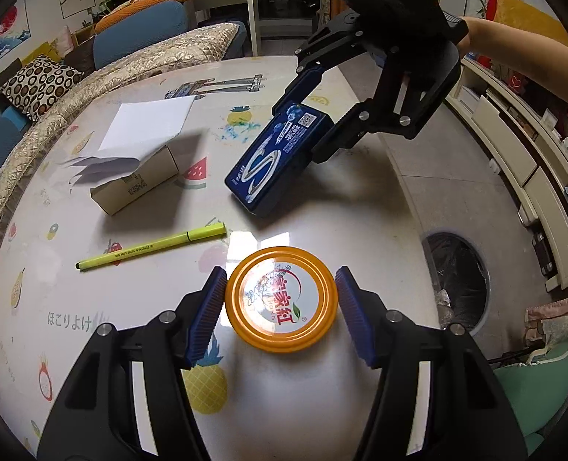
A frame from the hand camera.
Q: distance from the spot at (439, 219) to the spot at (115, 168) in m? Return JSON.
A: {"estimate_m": 0.87}
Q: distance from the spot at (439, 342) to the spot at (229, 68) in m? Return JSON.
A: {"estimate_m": 0.51}
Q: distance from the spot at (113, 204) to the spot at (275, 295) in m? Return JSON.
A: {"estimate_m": 0.18}
